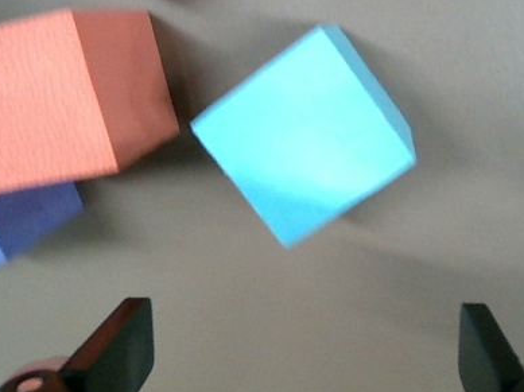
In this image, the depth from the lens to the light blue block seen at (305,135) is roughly 7 inches.
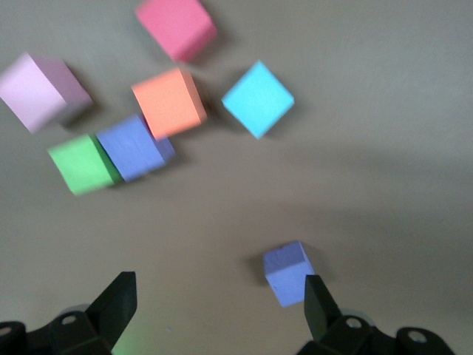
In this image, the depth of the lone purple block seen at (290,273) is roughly 15 inches.
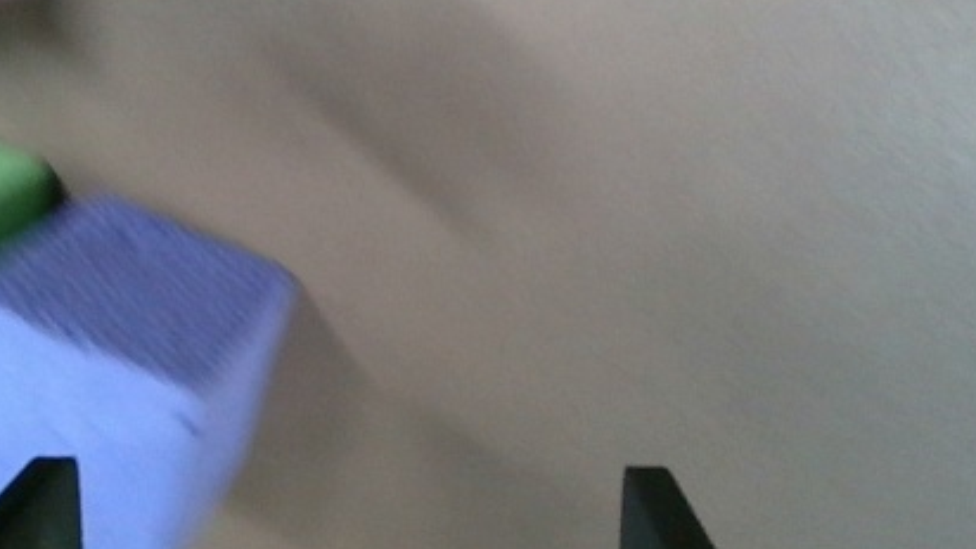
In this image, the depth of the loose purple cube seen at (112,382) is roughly 8 inches.
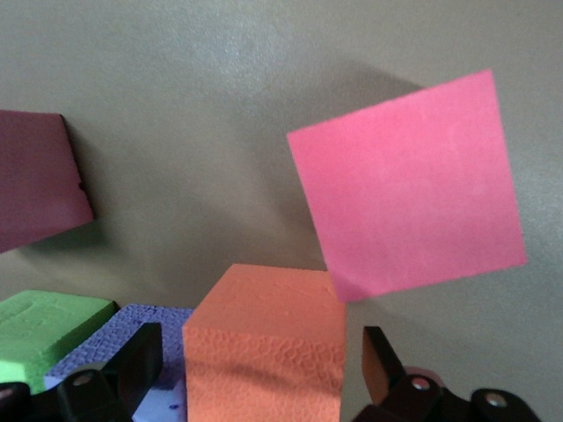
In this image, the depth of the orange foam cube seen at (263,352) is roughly 5 inches.
